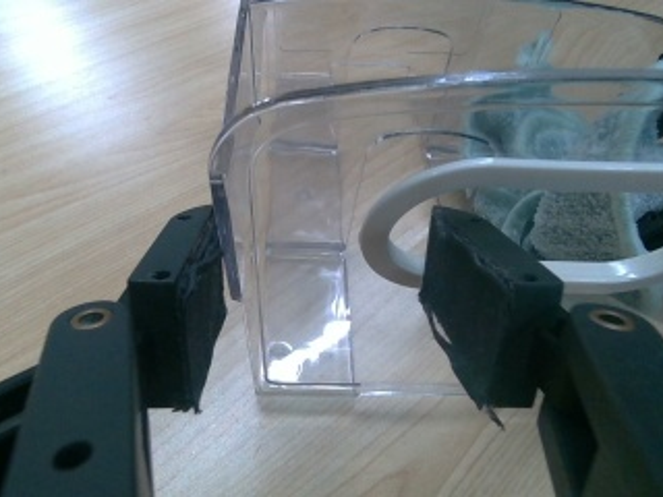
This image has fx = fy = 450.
Of the spot at pixel x=208, y=79 and the spot at pixel x=384, y=315, which has the smaller depth? Answer in a sentence.
=> In the depth comparison of the spot at pixel x=208, y=79 and the spot at pixel x=384, y=315, the closer one is the spot at pixel x=384, y=315.
How far is the spot at pixel x=193, y=139 from where the picture was taken, in centimetres? Answer in a sentence.
=> Along the camera's viewing axis, the spot at pixel x=193, y=139 is 28 cm out.
How far into the scene is the spot at pixel x=512, y=282, counting from the camera, in centimetres? Answer in a sentence.
=> The spot at pixel x=512, y=282 is at a depth of 8 cm.
